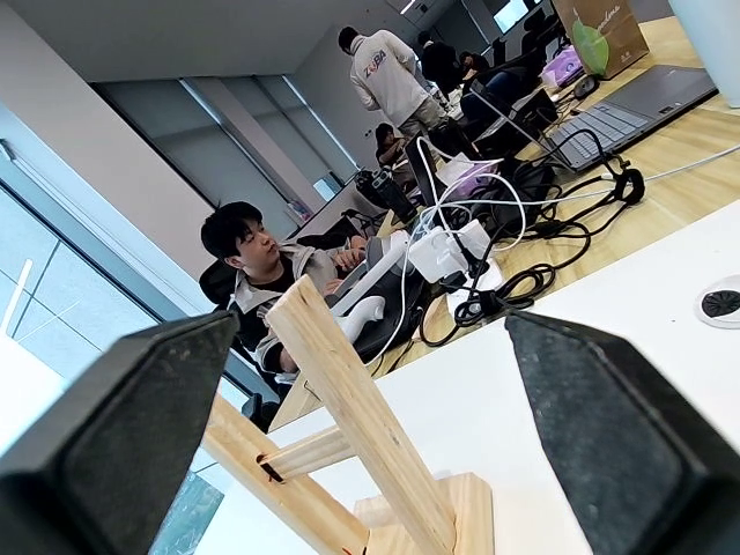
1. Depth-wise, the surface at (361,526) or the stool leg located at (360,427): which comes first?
the stool leg located at (360,427)
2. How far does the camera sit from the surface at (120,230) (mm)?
approximately 1511 mm
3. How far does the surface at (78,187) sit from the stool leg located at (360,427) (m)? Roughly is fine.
approximately 1.80 m
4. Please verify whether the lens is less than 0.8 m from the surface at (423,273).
yes
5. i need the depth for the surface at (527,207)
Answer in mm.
approximately 609 mm
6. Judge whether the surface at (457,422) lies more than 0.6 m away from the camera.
no
